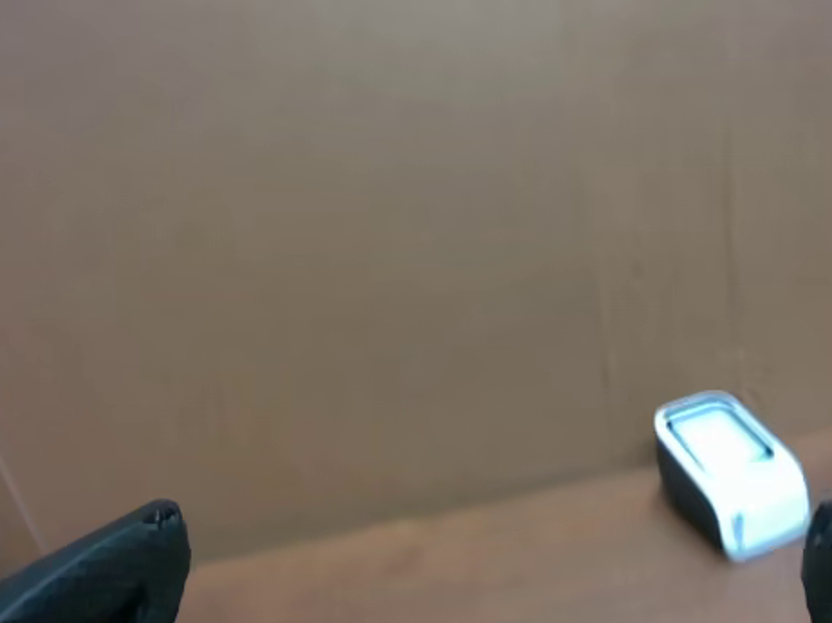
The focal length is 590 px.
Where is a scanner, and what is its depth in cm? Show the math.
Pixel: (733, 474)
Opposite edges: (685, 519), (769, 432)
Size in the image = √((769 - 685)² + (519 - 432)²) = 121 px
Actual size ≈ 11.1 cm
Distance from the camera = focal length · actual size / size in the image = 590 · 11.1 / 121 = 54.1 cm
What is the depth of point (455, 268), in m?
0.590
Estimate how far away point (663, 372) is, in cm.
63.7
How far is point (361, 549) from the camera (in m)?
0.611
